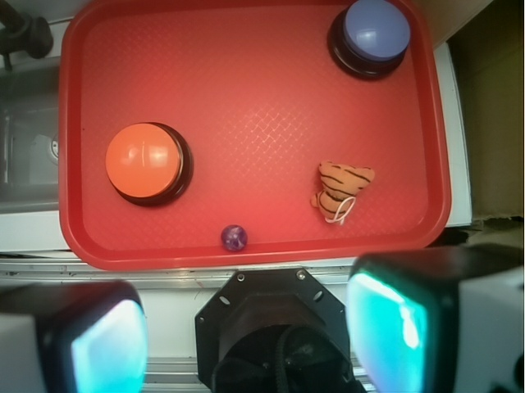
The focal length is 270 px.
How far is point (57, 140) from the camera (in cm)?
26.7
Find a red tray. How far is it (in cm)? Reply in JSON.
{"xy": [247, 98], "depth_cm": 28.4}
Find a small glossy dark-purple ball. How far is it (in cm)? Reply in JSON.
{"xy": [234, 237], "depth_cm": 26.2}
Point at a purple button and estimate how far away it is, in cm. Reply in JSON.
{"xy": [375, 34], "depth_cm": 25.9}
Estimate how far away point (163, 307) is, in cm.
27.4
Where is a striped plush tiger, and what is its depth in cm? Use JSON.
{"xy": [340, 188], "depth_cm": 25.0}
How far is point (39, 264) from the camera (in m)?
0.277
